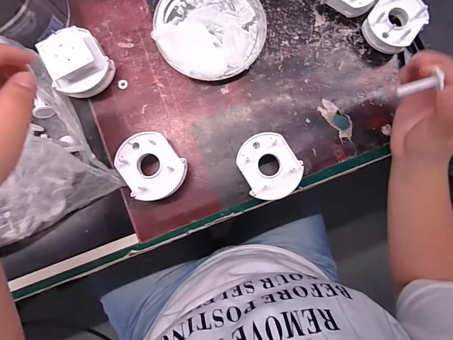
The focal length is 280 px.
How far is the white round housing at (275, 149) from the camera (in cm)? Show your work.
Opposite edges: (269, 132), (269, 200)
True span ≈ 7.6 cm
Apparent span = 200 - 132 = 68 px
Distance = focal length × true span / apparent span = 280 × 7.6 / 68 = 31.3 cm
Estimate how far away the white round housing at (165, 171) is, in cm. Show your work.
Opposite edges: (134, 134), (168, 196)
True span ≈ 7.7 cm
Apparent span = √((168 - 134)² + (196 - 134)²) = 71 px
Distance = focal length × true span / apparent span = 280 × 7.7 / 71 = 30.4 cm
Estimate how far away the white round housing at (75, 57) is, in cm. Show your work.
Opposite edges: (60, 29), (94, 96)
True span ≈ 8.2 cm
Apparent span = √((94 - 60)² + (96 - 29)²) = 75 px
Distance = focal length × true span / apparent span = 280 × 8.2 / 75 = 30.6 cm
